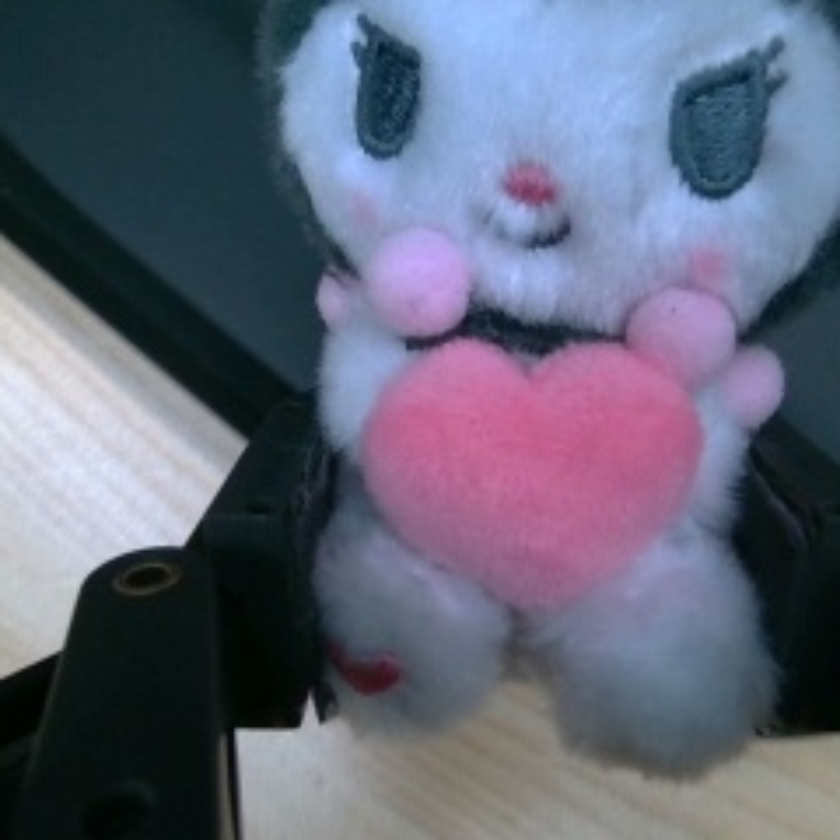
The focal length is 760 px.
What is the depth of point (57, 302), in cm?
16.7
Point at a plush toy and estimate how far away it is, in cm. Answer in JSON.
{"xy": [586, 169], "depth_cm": 5.8}
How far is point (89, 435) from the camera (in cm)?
16.6
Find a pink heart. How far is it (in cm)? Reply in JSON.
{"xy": [530, 463], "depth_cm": 6.0}
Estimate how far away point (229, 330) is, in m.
0.16
